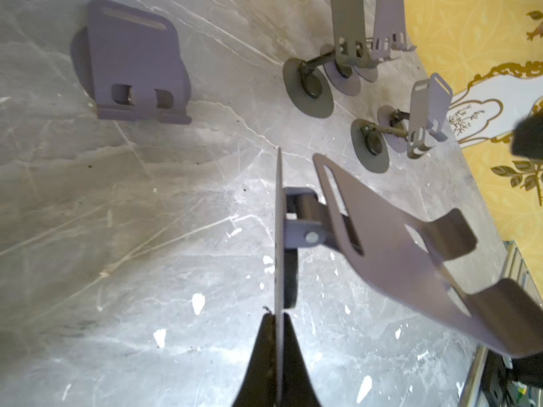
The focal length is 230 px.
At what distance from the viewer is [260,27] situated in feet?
0.909

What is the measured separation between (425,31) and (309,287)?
0.684 meters

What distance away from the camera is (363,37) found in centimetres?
25.2

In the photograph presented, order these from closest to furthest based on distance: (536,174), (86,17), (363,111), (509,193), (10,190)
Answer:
(10,190) < (86,17) < (363,111) < (536,174) < (509,193)

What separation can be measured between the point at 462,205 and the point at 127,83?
1.924ft

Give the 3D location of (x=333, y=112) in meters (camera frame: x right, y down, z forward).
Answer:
(0.085, -0.119, 0.313)

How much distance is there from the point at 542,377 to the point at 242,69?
58.2 cm

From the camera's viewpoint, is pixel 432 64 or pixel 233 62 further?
pixel 432 64

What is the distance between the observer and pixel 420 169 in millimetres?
407

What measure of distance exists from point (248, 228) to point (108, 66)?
0.495 ft

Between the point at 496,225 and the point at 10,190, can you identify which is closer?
the point at 10,190

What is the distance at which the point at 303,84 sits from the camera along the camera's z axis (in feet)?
0.945

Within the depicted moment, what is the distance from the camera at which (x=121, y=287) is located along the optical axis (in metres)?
0.148

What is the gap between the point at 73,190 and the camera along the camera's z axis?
147 mm

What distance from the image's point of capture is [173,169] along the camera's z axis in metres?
0.183

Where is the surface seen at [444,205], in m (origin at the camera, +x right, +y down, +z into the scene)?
(0.322, 0.002, 0.424)

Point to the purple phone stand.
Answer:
(403, 253)

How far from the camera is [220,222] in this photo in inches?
7.59
